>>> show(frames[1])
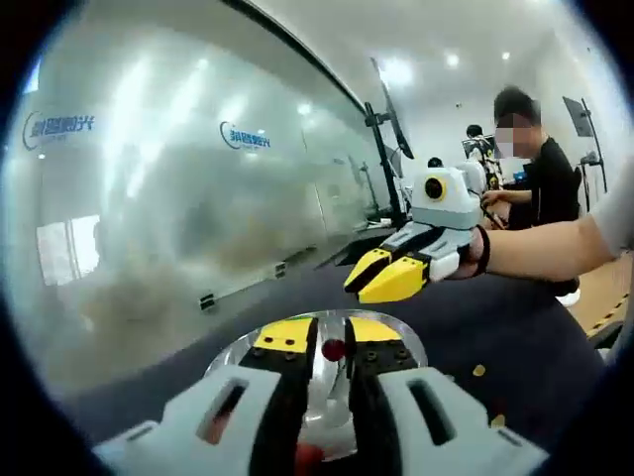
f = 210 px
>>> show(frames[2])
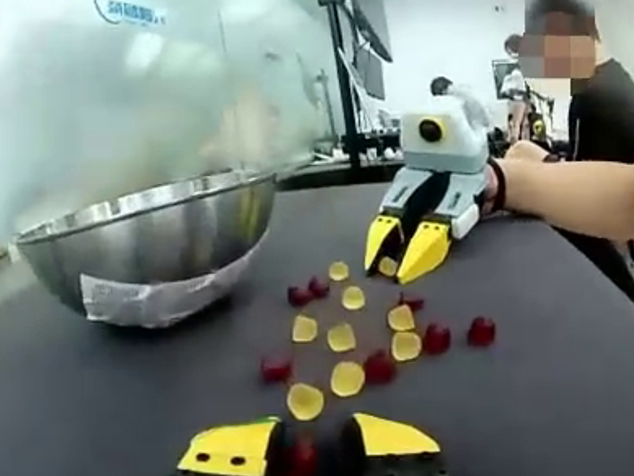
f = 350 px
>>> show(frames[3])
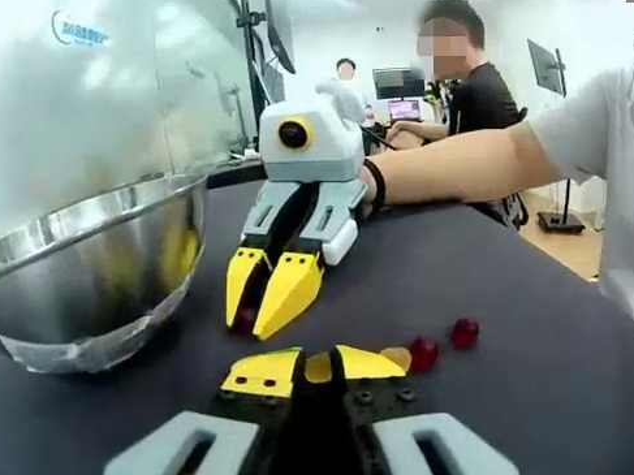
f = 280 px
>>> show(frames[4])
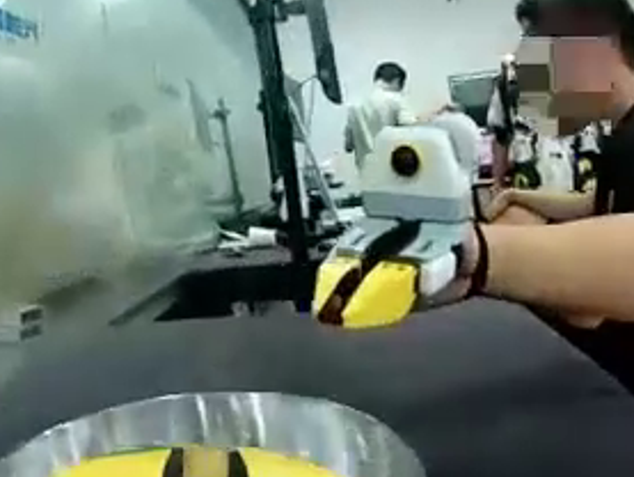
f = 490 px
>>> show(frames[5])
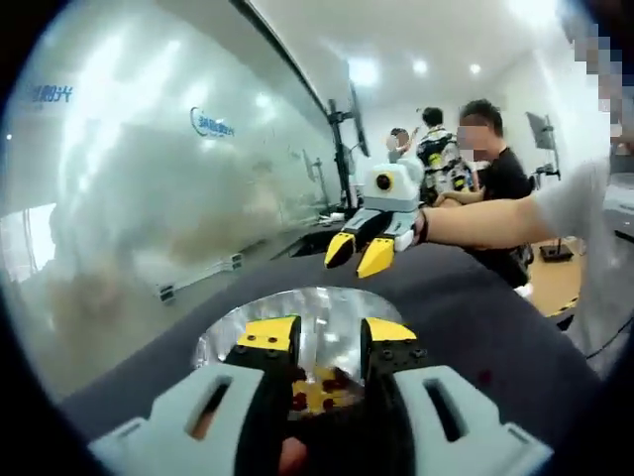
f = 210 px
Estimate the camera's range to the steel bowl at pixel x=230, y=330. Roughly 21.3 centimeters.
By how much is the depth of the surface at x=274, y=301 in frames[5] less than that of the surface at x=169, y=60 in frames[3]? 60.5 centimeters.
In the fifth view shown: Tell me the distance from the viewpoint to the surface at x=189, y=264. Roughly 54.8 centimeters.
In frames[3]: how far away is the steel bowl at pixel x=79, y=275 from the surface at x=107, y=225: Roughly 2.2 centimeters.
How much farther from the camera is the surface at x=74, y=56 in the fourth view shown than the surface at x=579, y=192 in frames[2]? 54.1 centimeters.
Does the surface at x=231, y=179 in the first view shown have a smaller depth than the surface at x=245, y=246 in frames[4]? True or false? True.
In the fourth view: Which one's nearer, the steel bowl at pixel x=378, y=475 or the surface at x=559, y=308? The steel bowl at pixel x=378, y=475.
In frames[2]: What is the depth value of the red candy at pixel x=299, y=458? Roughly 10.4 centimeters.
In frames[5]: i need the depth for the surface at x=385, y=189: Roughly 28.6 centimeters.
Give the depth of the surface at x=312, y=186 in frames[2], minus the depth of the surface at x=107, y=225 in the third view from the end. 129.4 centimeters.
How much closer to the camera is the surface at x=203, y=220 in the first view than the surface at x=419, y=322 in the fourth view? 18.9 centimeters.
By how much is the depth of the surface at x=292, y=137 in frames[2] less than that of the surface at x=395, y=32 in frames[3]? 110.9 centimeters.
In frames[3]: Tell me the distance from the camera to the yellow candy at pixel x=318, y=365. Roughly 12.2 centimeters.
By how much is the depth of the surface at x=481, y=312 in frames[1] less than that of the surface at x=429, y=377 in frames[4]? 25.2 centimeters.
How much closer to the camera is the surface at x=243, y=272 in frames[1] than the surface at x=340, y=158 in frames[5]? 38.5 centimeters.
